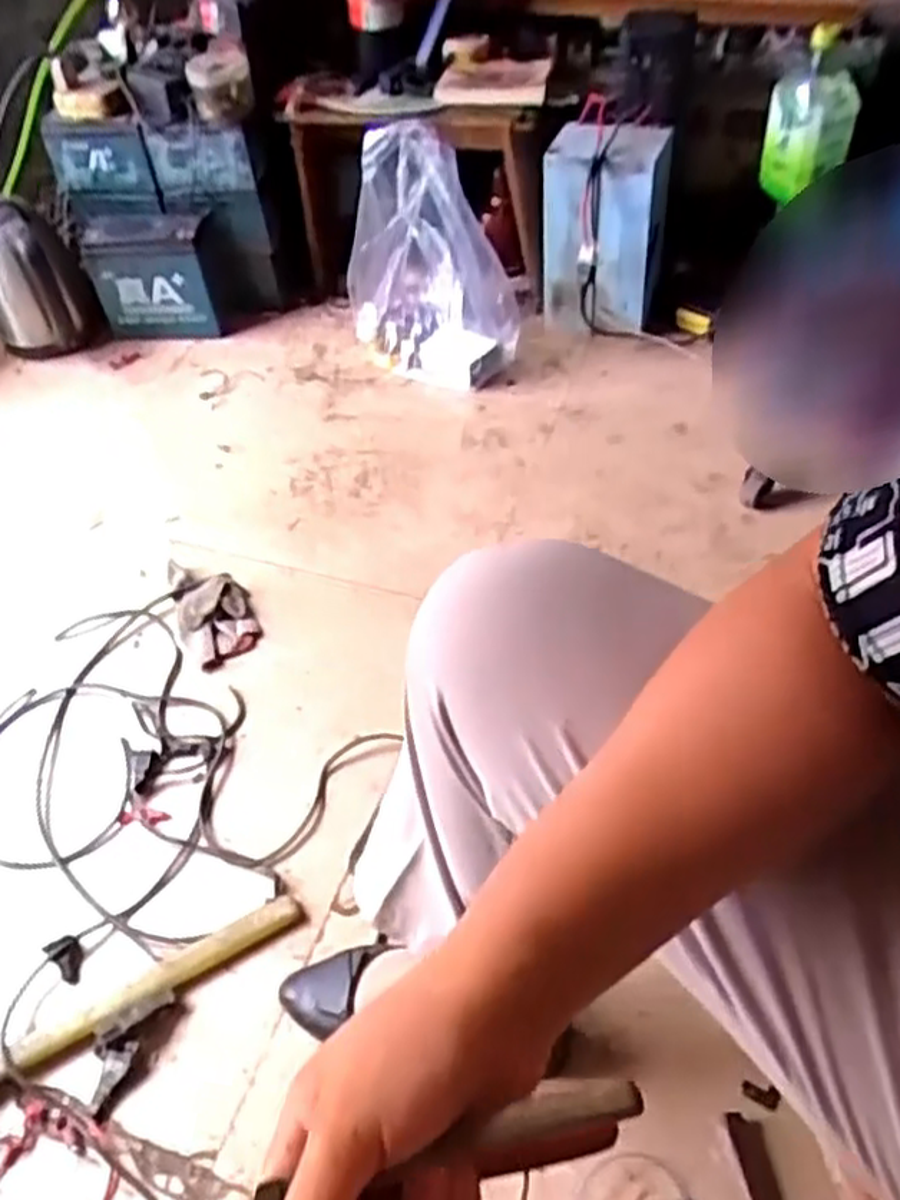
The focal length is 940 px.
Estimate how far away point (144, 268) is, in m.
1.434
